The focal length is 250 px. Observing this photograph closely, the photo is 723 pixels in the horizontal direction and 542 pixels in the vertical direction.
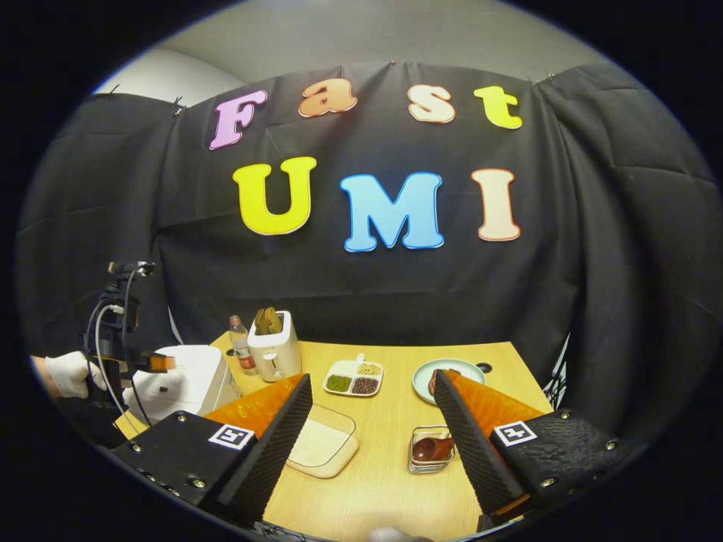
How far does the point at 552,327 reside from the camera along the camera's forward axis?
2.257ft

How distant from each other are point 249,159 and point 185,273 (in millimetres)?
626

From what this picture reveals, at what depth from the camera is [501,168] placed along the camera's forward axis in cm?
70.1

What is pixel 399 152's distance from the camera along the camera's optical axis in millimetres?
739

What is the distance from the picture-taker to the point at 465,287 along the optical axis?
0.799 meters

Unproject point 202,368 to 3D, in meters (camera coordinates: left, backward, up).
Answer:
(0.336, -0.393, -0.228)

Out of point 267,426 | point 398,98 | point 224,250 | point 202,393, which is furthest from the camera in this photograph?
point 224,250

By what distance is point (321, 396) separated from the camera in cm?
54.5

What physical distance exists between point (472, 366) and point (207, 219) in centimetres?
111.1

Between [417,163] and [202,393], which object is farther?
[417,163]

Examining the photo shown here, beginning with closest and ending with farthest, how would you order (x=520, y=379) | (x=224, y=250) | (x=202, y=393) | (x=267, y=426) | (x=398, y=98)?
(x=267, y=426) → (x=202, y=393) → (x=520, y=379) → (x=398, y=98) → (x=224, y=250)

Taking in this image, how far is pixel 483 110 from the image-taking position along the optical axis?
0.658 meters

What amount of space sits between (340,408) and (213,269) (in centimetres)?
78.4

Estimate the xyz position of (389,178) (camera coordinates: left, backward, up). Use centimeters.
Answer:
(-9.2, -76.3, 35.6)

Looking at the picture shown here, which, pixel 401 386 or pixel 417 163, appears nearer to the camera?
pixel 401 386

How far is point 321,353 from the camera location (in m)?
0.756

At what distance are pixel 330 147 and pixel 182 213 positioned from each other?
27.50 inches

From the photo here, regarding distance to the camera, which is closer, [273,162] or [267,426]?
[267,426]

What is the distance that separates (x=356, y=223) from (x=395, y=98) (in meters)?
0.581

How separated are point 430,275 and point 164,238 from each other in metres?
1.166

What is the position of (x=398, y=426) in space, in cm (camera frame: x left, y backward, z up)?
(-7.6, -42.7, -38.5)

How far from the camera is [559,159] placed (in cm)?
60.8

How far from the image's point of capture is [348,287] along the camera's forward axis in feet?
2.802
